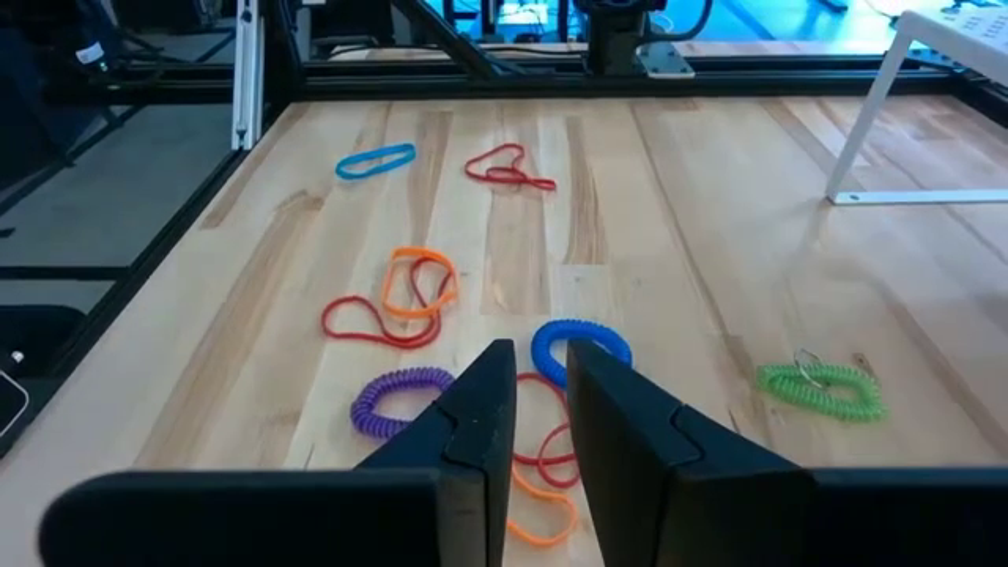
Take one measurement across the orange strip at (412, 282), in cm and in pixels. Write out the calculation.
Actual size ≈ 4.9 cm
Endpoints: (383, 282), (457, 282)
Size in pixels = 457 − 383 = 74 px
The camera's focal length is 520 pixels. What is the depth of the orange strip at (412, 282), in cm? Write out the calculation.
Distance from the camera = focal length × actual size / size in pixels = 520 × 4.9 / 74 = 34.4 cm
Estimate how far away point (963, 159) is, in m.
0.445
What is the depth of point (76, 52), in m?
0.553
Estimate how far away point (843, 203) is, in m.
0.397
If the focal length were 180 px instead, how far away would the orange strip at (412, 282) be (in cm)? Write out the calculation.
Distance from the camera = focal length × actual size / size in pixels = 180 × 4.9 / 74 = 11.9 cm
